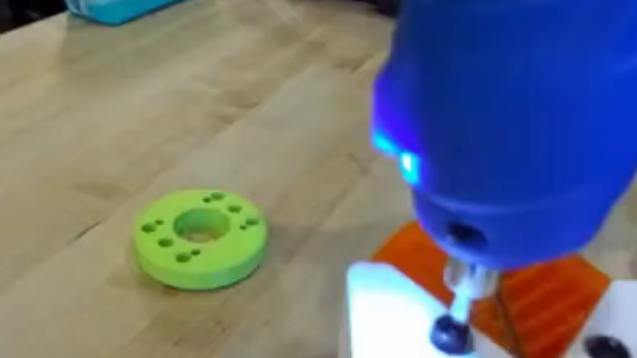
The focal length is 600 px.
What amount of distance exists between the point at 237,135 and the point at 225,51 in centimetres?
18.2

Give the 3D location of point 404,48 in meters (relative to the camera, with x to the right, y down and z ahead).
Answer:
(0.014, -0.021, 0.095)

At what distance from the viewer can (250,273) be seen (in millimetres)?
398

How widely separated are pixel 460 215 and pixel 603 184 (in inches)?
0.94

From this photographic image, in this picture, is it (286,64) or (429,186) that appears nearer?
(429,186)

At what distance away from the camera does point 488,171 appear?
96 mm

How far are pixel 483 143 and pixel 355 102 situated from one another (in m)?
0.528

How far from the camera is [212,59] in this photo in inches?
26.33

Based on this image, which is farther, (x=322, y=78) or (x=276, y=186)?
(x=322, y=78)

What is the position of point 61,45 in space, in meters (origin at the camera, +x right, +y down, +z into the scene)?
(-0.286, -0.149, 0.671)

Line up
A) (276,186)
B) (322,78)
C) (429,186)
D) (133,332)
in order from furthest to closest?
(322,78) → (276,186) → (133,332) → (429,186)

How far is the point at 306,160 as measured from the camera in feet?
1.704

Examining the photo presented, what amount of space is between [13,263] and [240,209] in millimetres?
152

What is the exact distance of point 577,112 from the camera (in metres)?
0.087

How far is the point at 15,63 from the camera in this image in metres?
0.624

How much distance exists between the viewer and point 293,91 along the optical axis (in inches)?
24.60

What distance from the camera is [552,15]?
80 millimetres

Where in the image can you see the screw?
(452,334)
